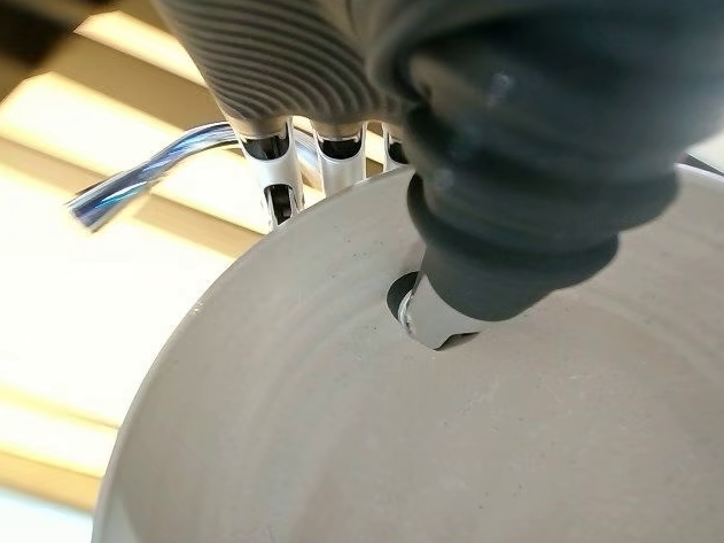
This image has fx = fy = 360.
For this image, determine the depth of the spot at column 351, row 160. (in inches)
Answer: 5 in
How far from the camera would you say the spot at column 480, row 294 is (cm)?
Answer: 7 cm
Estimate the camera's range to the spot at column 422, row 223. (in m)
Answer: 0.07 m
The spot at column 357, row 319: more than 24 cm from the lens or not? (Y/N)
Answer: N
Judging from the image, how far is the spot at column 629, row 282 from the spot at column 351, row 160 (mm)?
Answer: 101 mm
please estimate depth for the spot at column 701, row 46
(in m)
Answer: 0.04 m
